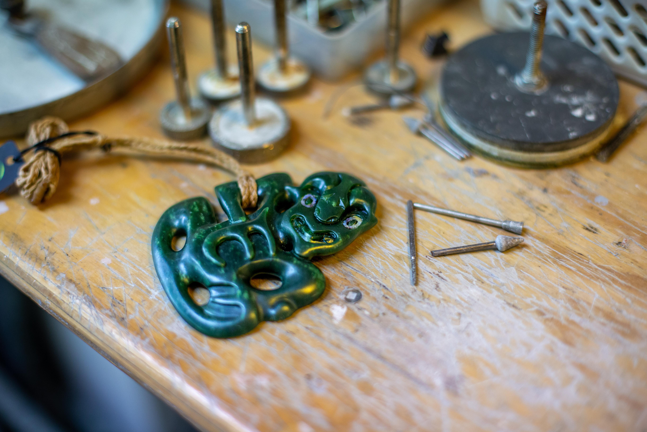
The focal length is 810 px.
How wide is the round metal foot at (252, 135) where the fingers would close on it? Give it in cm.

Approximately 3.5 cm.

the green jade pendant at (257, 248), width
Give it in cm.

That'd be about 5.5 cm.

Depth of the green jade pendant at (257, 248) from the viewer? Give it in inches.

Its depth is about 12.1 in.

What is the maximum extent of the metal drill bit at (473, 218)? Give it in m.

0.045 m end to end.

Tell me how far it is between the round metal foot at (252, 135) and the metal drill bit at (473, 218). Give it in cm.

Estimated: 10.2 cm.

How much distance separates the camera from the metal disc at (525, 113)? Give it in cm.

The metal disc at (525, 113) sits about 34.5 cm away.

